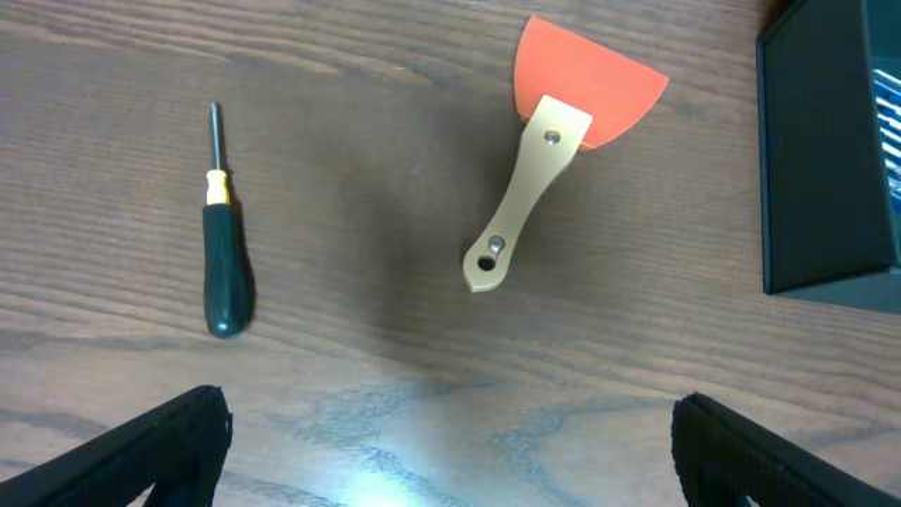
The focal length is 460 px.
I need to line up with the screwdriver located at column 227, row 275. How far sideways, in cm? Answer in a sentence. The horizontal offset in the image from the tool tip to the screwdriver located at column 227, row 275 is 12.5 centimetres left.
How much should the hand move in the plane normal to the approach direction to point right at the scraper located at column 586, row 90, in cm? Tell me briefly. The gripper should go 8.5 centimetres right and 3.8 centimetres up.
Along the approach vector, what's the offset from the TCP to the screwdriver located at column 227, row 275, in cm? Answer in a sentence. To be level with the screwdriver located at column 227, row 275, the gripper must still advance 15.0 centimetres.
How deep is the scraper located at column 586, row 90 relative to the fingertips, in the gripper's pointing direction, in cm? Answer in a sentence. Counting only the direction the gripper points, the scraper located at column 586, row 90 is ahead of the jaw tips by 23.6 centimetres.
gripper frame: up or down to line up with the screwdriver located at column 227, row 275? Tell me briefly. It's down.
